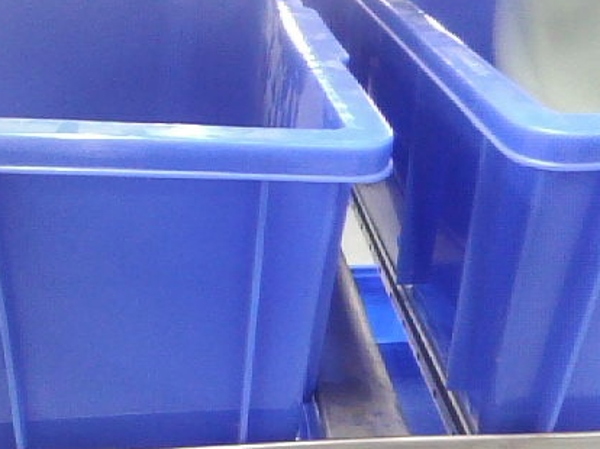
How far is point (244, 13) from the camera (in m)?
0.548
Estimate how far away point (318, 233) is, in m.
0.281
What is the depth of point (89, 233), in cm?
27.6
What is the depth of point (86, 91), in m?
0.568
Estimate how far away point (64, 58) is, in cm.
55.4
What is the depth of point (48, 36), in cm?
54.6
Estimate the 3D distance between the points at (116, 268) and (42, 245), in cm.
3.0
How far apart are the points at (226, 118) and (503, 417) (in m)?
0.348
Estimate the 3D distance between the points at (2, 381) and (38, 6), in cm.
34.4
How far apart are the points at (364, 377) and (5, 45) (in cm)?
38.4
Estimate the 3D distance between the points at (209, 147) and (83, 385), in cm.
12.9
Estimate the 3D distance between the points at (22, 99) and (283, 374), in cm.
37.1
